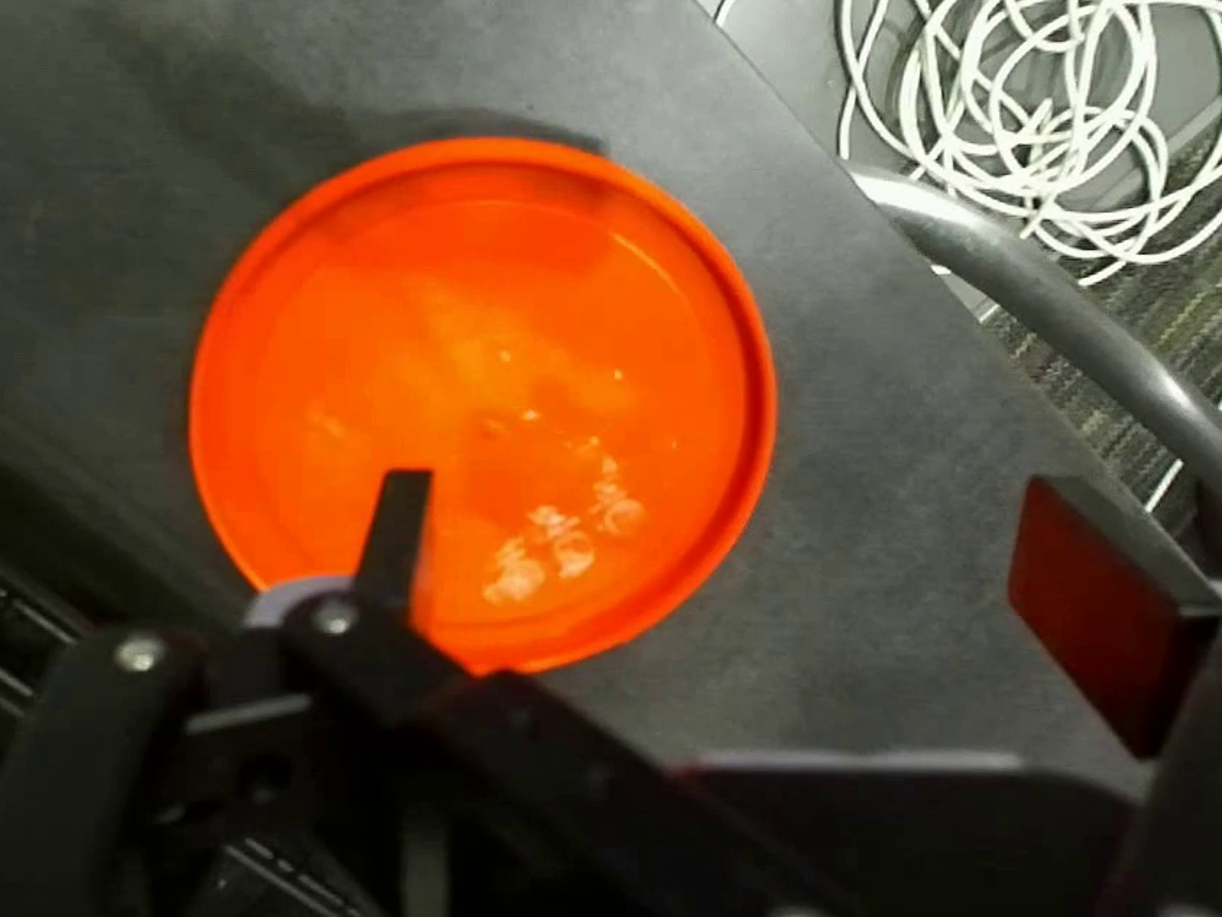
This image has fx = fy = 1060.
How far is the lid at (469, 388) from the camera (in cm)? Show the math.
Actual size ≈ 15.6 cm
Opposite edges: (218, 292), (757, 498)
Size in the image = √((757 - 218)² + (498 - 292)²) = 577 px
Distance = focal length · actual size / size in the image = 1060 · 15.6 / 577 = 28.7 cm
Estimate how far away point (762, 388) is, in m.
0.29
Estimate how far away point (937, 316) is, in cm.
29.4
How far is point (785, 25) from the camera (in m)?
1.09
